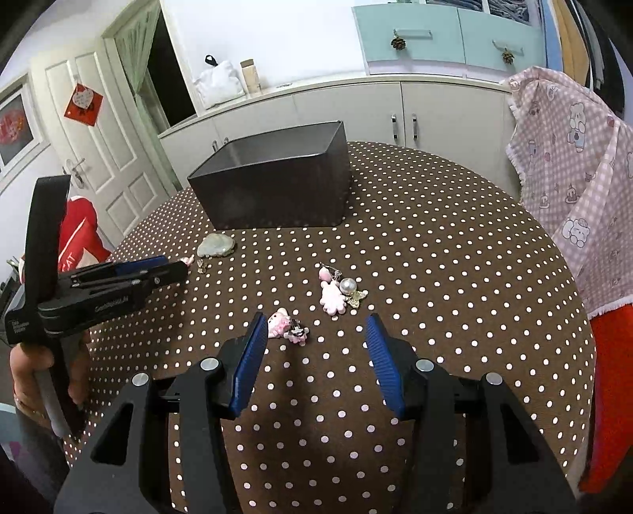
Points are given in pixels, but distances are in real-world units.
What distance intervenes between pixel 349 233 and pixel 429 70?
84.1 centimetres

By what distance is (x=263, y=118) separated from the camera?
818 mm

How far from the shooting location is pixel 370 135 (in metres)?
0.770

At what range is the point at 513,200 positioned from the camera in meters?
0.184

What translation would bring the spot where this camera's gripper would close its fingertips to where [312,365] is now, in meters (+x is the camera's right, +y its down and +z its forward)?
(-0.002, 0.024, 0.001)

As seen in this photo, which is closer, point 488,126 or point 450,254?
point 450,254

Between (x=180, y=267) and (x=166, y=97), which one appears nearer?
(x=180, y=267)

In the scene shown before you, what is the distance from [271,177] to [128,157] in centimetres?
211.7

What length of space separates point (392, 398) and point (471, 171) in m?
0.271

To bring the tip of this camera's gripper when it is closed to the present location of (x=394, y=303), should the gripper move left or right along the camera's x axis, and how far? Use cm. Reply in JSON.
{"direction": "right", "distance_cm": 4.9}

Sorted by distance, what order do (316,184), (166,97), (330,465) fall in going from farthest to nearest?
(166,97) → (316,184) → (330,465)

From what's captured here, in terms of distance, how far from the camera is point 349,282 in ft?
0.508

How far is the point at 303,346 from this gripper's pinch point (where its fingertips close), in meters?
0.021

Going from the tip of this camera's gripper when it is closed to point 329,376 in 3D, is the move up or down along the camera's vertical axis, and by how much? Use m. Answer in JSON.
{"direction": "down", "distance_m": 0.028}

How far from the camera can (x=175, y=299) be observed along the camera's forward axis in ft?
0.626

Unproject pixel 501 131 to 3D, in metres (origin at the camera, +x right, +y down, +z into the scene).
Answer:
(0.642, -0.438, 0.579)

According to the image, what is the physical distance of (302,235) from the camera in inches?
8.36

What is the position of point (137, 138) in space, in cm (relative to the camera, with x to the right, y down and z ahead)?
(-155.0, -104.4, 152.5)

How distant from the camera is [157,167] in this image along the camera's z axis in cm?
181.9

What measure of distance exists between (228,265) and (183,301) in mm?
51

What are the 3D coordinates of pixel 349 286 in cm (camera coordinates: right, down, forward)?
(2.2, 1.8, 15.3)

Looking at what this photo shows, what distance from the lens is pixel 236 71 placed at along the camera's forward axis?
1.025 metres

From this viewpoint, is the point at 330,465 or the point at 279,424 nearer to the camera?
the point at 330,465

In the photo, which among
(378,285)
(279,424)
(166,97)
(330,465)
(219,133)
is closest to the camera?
(330,465)

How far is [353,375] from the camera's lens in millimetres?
121

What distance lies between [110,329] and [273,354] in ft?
0.634

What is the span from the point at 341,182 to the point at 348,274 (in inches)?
3.45
